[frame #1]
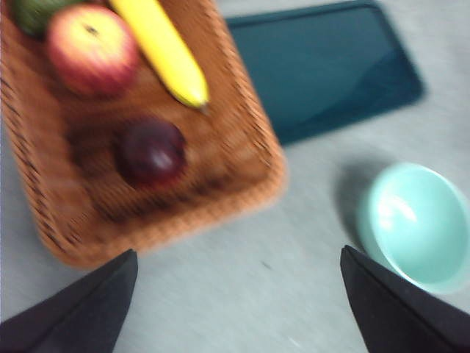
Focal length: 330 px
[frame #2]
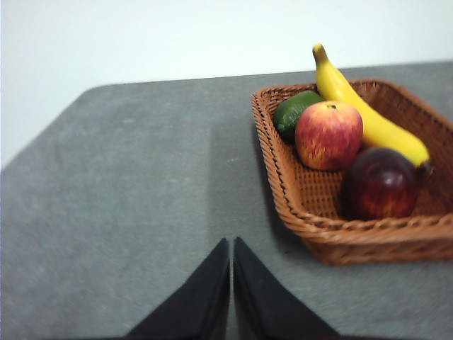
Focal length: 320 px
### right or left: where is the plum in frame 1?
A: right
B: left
B

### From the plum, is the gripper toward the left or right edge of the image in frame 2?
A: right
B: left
B

